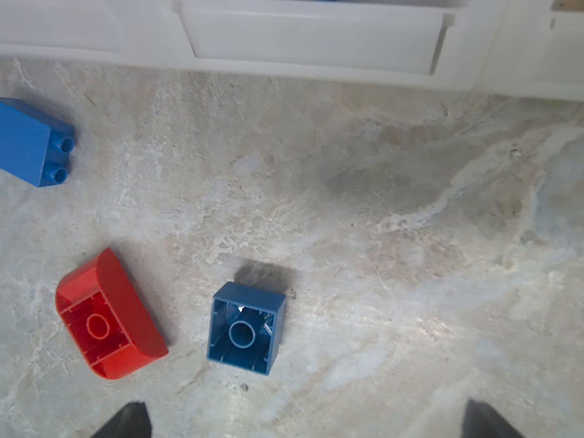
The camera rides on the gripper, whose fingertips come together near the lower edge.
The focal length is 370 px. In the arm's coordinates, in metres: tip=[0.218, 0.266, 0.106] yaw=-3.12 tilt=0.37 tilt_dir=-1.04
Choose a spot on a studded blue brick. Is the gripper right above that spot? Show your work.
Studded blue brick: at (27, 142)
Going straight down, the gripper lands at: (352, 293)
Offset right in the picture ≈ -0.165 m
Offset up in the picture ≈ 0.069 m
Picture right, in the arm's axes = (cos(yaw), sin(yaw)) = (cos(-3.12), sin(-3.12)) = (-1.000, -0.022)
Picture up, in the arm's axes = (-sin(yaw), cos(yaw)) = (0.022, -1.000)
Move = offset right · picture right + offset up · picture up = -0.165 · (-1.000, -0.022) + 0.069 · (0.022, -1.000) = (0.167, -0.065) m
Goal = tip + move = (0.218, 0.266) + (0.167, -0.065) = (0.385, 0.201) m
Distance to move = √(0.167² + (-0.065)²) = 0.179 m
Lined up (within 0.02 m)? 0.179 ≥ 0.02, so no
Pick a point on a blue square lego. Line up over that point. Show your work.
Blue square lego: at (247, 310)
Going straight down, the gripper lands at: (352, 293)
Offset right in the picture ≈ -0.051 m
Offset up in the picture ≈ -0.009 m
Picture right, in the arm's axes = (cos(yaw), sin(yaw)) = (cos(-3.12), sin(-3.12)) = (-1.000, -0.022)
Picture up, in the arm's axes = (-sin(yaw), cos(yaw)) = (0.022, -1.000)
Move = offset right · picture right + offset up · picture up = -0.051 · (-1.000, -0.022) + (-0.009) · (0.022, -1.000) = (0.051, 0.010) m
Goal = tip + move = (0.218, 0.266) + (0.051, 0.010) = (0.269, 0.276) m
Distance to move = √(0.051² + 0.010²) = 0.052 m
Lined up to begin with (within 0.02 m)? 0.052 ≥ 0.02, so no
